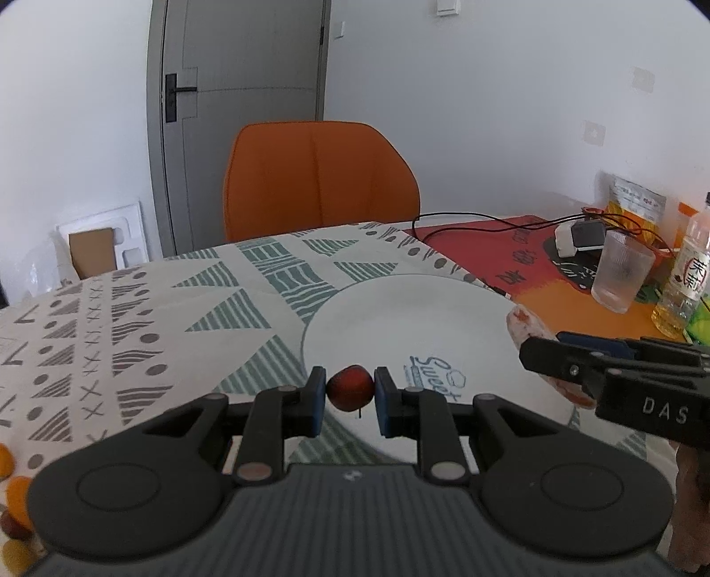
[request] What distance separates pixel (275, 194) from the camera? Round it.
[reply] 0.66 m
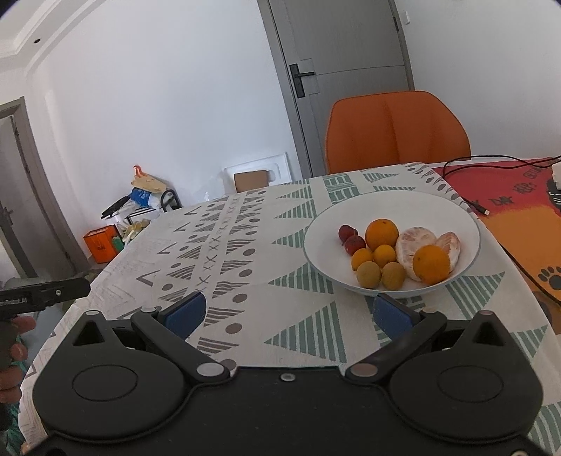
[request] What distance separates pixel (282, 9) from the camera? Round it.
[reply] 1.24 m
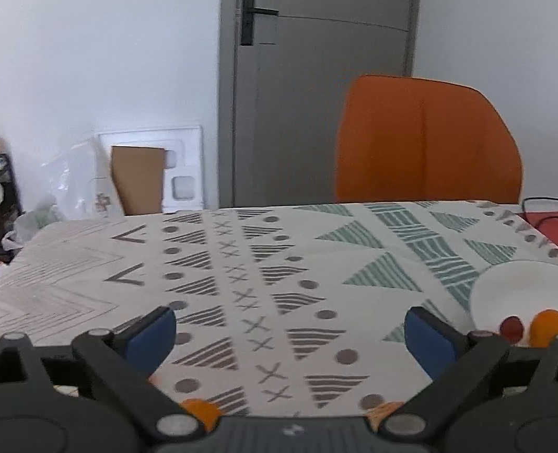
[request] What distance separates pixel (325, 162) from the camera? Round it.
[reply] 1.79 m
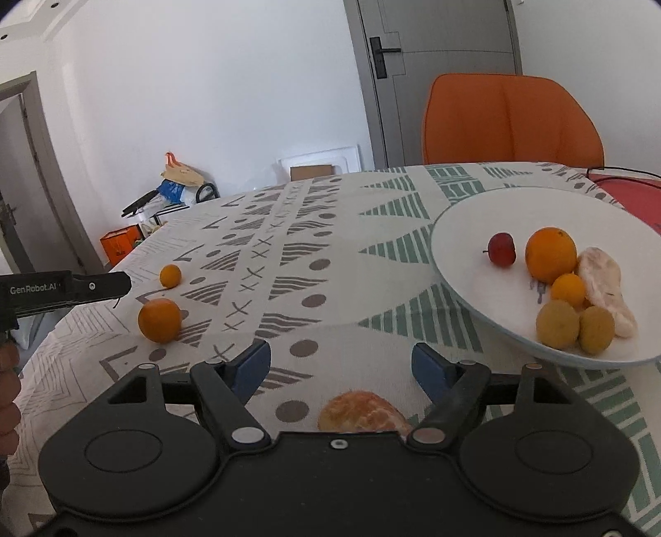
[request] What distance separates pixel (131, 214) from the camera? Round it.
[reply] 1.72 m
